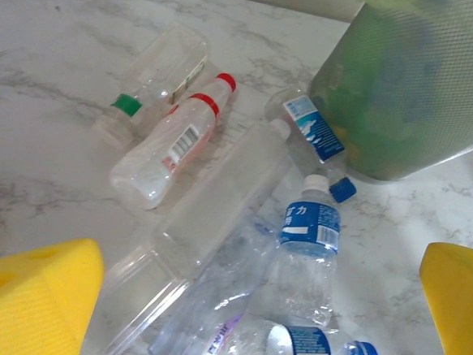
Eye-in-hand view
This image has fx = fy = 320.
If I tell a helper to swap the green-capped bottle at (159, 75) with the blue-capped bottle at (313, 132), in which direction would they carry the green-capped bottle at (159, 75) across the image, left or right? right
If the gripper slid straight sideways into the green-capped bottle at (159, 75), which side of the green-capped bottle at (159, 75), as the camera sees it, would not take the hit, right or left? left
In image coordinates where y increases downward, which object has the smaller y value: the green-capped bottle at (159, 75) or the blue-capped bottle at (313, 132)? the green-capped bottle
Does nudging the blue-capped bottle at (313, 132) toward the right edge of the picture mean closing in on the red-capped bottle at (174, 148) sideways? no
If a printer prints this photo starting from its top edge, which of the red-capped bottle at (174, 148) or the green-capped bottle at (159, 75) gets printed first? the green-capped bottle
